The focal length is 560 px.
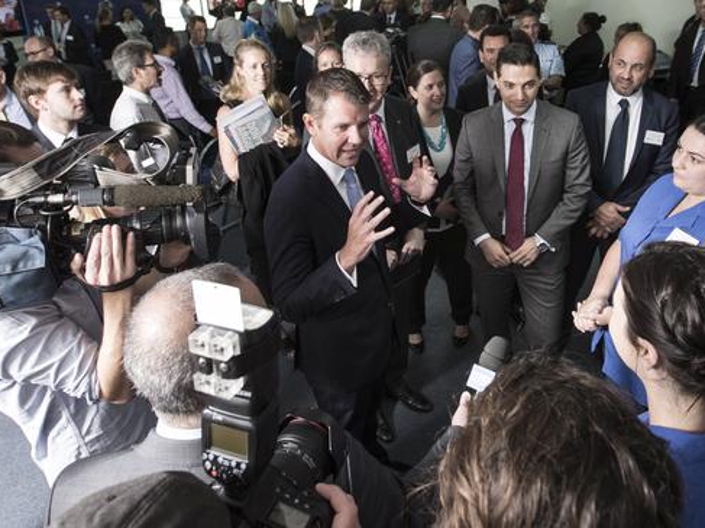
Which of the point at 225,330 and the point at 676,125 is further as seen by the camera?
the point at 676,125

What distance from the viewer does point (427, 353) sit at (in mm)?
3251

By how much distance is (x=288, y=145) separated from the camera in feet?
8.89

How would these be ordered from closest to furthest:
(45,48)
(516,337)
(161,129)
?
(161,129), (516,337), (45,48)

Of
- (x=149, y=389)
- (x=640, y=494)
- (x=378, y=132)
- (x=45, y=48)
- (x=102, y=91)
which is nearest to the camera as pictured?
(x=640, y=494)

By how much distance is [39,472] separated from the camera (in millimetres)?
2663

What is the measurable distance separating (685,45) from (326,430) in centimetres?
585

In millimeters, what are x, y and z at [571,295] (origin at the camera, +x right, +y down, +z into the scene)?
(1181, 172, 2925)

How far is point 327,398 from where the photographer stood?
83.2 inches

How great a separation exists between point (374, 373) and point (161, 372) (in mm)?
1141

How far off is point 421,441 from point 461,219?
1099 millimetres

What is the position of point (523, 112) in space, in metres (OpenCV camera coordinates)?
(0.74, -0.66, 2.36)

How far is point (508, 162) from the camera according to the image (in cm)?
243

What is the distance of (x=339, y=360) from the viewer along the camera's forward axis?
6.59ft

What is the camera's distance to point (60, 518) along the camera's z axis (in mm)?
636

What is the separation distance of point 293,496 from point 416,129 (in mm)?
2102

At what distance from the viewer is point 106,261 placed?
1.29 meters

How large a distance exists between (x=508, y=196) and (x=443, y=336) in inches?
47.3

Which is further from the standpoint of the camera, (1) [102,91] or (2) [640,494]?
(1) [102,91]

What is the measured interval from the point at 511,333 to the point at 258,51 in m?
2.25

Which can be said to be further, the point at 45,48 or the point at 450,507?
the point at 45,48

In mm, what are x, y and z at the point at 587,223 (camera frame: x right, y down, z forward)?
(1248, -216, 2874)

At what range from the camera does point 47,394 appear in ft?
5.04
